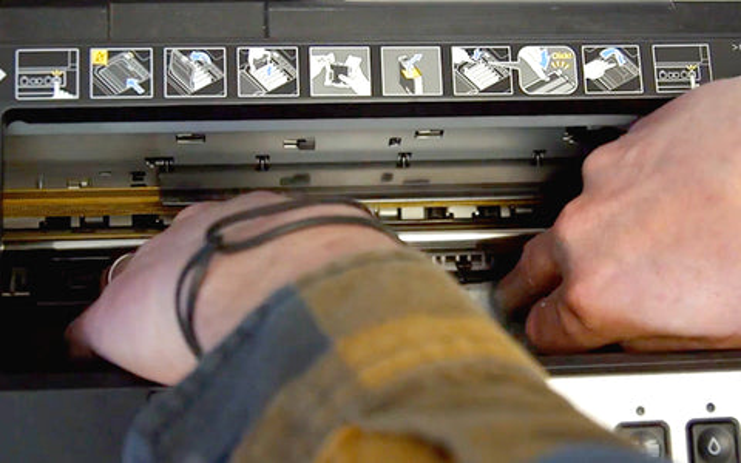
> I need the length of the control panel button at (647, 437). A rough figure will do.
It's 0.02 m long.
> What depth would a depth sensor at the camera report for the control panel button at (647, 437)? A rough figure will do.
Roughly 0.64 m from the viewpoint.
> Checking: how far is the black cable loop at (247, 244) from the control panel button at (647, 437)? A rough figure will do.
Roughly 0.22 m in a straight line.
